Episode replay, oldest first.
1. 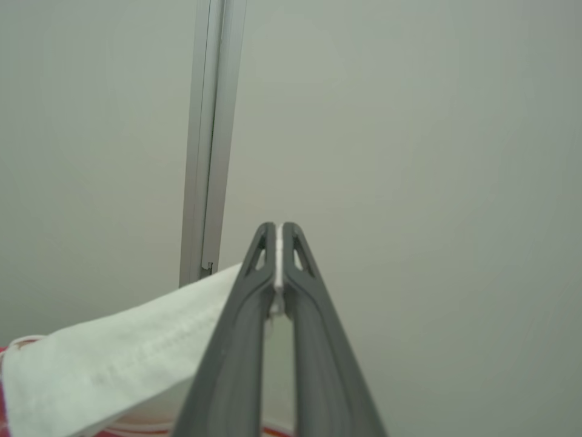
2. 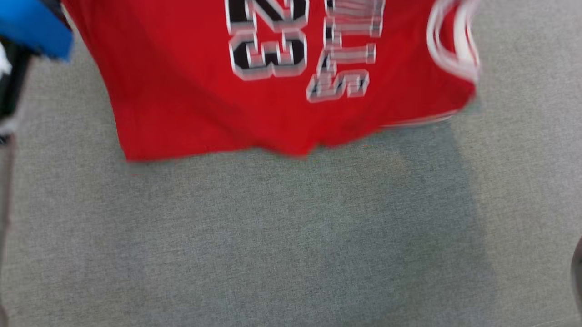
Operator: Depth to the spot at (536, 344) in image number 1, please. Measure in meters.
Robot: 0.529 m.
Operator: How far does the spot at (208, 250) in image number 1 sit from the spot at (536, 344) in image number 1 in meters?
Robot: 0.611 m.
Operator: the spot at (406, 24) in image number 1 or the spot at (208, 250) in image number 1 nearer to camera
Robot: The spot at (406, 24) in image number 1.
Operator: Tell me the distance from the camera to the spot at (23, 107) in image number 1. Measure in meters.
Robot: 0.460 m.
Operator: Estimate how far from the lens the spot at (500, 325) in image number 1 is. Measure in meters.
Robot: 0.524 m.
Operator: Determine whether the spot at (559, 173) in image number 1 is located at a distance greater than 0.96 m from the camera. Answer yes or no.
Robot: No.
